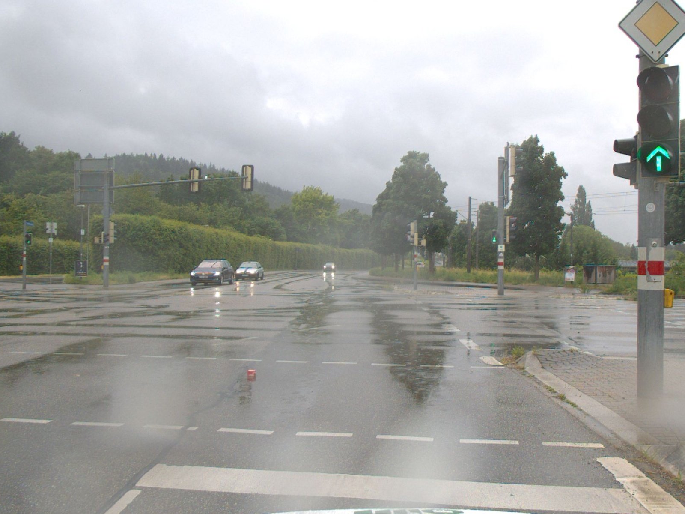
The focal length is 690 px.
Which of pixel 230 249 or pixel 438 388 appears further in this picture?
pixel 230 249

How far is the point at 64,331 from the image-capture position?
1445cm

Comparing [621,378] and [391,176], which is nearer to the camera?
[621,378]

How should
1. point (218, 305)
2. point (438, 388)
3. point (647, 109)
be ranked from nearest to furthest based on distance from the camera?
point (647, 109)
point (438, 388)
point (218, 305)

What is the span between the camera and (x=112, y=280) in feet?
134

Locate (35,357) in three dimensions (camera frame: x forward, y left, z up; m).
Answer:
(10.49, 4.56, -1.42)

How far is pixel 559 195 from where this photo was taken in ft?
148

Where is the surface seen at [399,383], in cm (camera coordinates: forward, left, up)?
(836, -69, -146)

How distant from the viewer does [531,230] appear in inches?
1770

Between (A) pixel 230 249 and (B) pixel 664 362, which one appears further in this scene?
(A) pixel 230 249

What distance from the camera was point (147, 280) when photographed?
42.8m

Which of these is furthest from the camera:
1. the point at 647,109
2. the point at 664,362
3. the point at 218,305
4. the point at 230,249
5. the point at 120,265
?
the point at 230,249

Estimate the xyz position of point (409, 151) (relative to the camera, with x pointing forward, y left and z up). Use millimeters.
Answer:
(54471, -5263, 7961)

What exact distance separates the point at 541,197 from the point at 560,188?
1.42 meters

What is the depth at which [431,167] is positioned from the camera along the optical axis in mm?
52990

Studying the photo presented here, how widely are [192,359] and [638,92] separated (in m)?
6.90

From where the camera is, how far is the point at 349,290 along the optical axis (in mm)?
33235

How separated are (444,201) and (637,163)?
47.2m

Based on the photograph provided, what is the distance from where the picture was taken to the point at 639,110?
7.50 m

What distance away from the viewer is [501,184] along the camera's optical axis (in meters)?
31.5

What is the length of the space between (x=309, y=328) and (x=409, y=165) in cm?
3933

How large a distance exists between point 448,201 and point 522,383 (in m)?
46.9

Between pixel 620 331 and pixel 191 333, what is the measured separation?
28.3 ft
